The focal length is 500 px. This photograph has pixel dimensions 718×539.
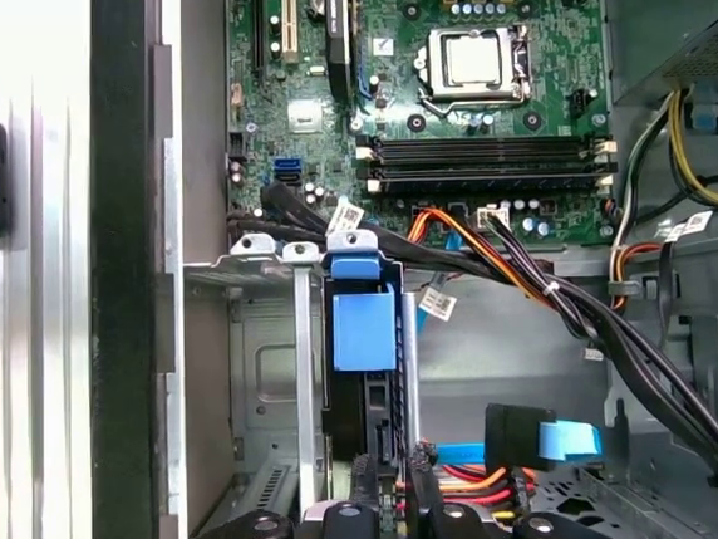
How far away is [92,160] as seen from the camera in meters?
0.156

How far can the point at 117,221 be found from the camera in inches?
6.09

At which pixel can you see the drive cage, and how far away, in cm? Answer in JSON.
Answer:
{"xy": [256, 403], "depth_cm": 31.8}

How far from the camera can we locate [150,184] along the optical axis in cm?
15.7

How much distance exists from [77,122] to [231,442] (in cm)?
23.9

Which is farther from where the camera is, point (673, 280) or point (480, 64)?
point (480, 64)

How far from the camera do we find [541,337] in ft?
1.078

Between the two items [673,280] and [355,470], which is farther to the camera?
[673,280]

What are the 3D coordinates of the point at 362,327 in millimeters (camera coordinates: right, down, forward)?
(1, 20, 170)

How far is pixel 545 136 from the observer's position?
1.033 ft

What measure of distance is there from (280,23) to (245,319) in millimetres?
190

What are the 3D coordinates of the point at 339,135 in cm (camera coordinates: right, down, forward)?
(-1.2, -8.6, 32.0)

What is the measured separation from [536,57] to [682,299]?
0.178 meters

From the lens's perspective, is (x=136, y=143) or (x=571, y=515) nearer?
(x=136, y=143)

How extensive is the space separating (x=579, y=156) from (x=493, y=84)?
7.1cm

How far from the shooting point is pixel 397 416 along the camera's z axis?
175mm

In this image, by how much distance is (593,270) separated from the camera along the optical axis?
0.319m

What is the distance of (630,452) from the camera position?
30.7 cm

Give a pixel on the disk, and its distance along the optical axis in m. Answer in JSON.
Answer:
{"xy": [363, 353], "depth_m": 0.169}
